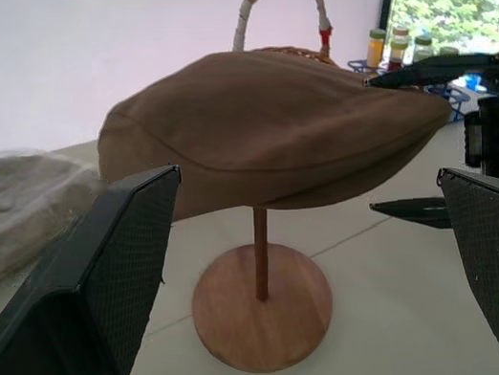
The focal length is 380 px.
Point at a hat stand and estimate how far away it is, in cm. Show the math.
Pixel: (262, 303)
Edges: (208, 267), (315, 347)
Size in the image = sqrt((315 - 208)**2 + (347 - 267)**2) = 134 px
True size ~ 13.5 cm
Distance from the camera = focal length * true size / size in the image = 380 * 13.5 / 134 = 38.3 cm
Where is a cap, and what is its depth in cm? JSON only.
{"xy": [266, 130], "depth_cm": 20.4}
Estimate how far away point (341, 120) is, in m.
0.198
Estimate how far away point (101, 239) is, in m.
0.064
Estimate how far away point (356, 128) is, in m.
0.192
